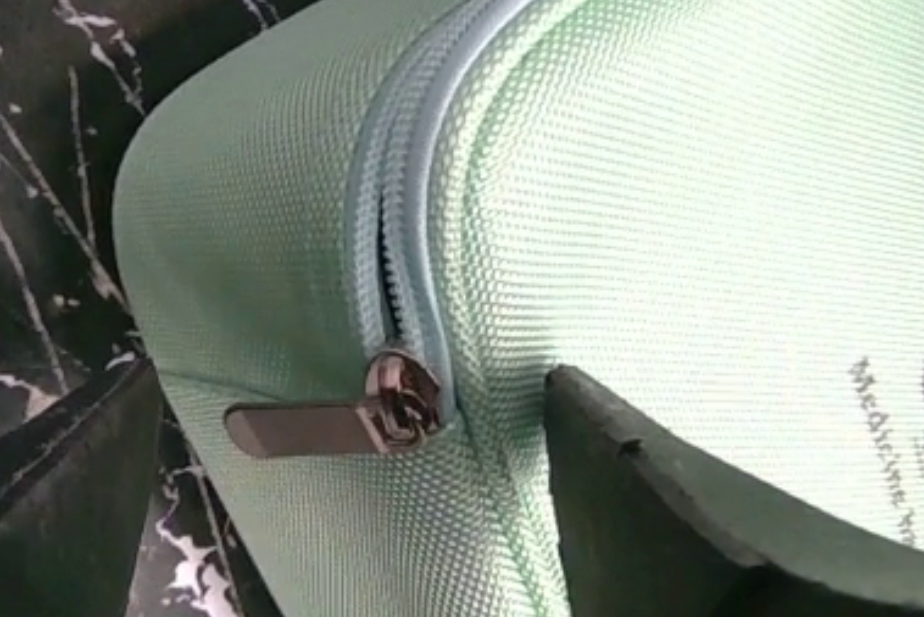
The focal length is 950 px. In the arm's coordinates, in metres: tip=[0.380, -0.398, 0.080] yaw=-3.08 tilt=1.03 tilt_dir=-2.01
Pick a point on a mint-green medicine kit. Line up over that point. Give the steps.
Mint-green medicine kit: at (698, 132)
Where the gripper would land: (344, 385)
Offset right in the picture ~ 0.051 m
Offset up in the picture ~ 0.041 m
Picture right, in the arm's axes = (cos(yaw), sin(yaw)) = (cos(-3.08), sin(-3.08)) = (-0.998, -0.062)
Picture up, in the arm's axes = (-sin(yaw), cos(yaw)) = (0.062, -0.998)
Move = offset right * picture right + offset up * picture up = 0.051 * (-0.998, -0.062) + 0.041 * (0.062, -0.998) = (-0.048, -0.044) m
Target = tip + move = (0.380, -0.398) + (-0.048, -0.044) = (0.332, -0.442) m
Distance to move = sqrt((-0.048)**2 + (-0.044)**2) = 0.065 m
Lined up before moving (within 0.02 m)? 0.065 >= 0.02, so no
